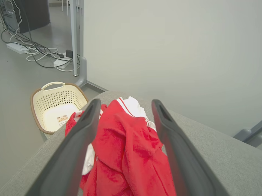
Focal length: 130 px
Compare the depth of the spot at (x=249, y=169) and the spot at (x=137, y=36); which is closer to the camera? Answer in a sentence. The nearer one is the spot at (x=249, y=169).
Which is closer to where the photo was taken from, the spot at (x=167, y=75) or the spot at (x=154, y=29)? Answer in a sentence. The spot at (x=154, y=29) is the nearer one.
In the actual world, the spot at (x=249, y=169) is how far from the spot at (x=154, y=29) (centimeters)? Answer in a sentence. It comes to 56.7 cm.
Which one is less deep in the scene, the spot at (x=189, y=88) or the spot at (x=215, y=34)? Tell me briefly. Looks like the spot at (x=215, y=34).
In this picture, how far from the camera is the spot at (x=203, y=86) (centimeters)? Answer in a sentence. The depth is 60.4 cm.
